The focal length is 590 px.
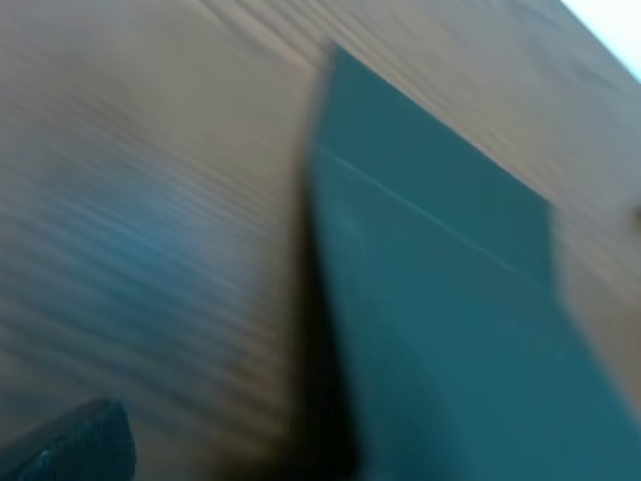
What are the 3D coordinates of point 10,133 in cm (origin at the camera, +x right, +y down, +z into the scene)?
(-10.1, -3.5, 20.8)

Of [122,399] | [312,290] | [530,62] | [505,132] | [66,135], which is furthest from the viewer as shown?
[530,62]

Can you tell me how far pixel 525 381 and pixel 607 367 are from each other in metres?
0.10

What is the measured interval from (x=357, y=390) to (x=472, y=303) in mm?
103

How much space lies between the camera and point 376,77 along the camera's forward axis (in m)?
0.34

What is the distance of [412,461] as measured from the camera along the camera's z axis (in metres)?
0.24

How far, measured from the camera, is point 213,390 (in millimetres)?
215

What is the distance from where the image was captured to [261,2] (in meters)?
0.31

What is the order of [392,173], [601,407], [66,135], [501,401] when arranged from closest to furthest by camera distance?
[66,135] < [501,401] < [392,173] < [601,407]

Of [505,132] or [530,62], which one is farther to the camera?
[530,62]

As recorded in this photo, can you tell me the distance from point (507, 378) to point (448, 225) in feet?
0.29

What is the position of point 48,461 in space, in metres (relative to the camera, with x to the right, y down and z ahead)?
(-0.034, 0.028, 0.080)

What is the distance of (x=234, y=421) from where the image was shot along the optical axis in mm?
216

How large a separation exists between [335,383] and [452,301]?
0.09 m

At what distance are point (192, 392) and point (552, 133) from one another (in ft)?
1.21

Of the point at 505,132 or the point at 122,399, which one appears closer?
the point at 122,399

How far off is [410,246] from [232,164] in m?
0.10

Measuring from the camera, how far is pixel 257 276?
9.59 inches

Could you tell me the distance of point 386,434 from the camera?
0.24 metres

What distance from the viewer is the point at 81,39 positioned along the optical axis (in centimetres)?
23.7

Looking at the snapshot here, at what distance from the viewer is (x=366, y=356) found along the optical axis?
0.25 m

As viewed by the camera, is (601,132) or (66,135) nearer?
(66,135)

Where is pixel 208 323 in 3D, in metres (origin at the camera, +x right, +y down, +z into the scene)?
(-0.040, 0.030, 0.224)
